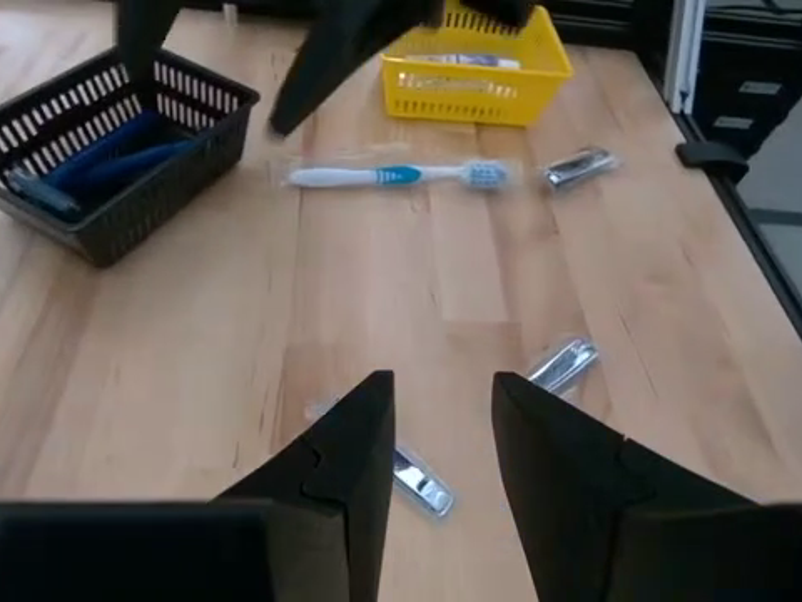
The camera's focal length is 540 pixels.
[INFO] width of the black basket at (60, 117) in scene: 16.1 centimeters
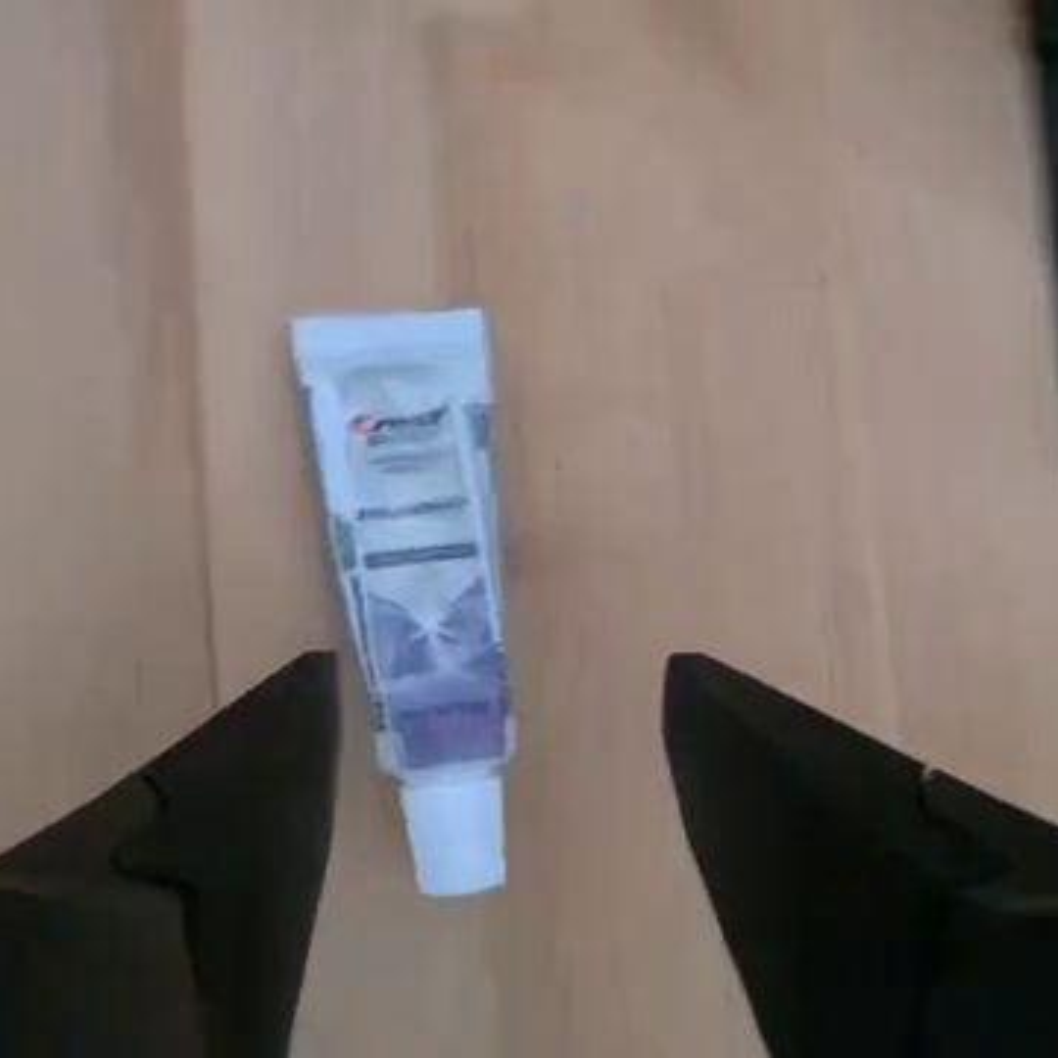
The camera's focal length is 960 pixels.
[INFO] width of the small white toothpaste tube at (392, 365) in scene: 2.7 centimeters
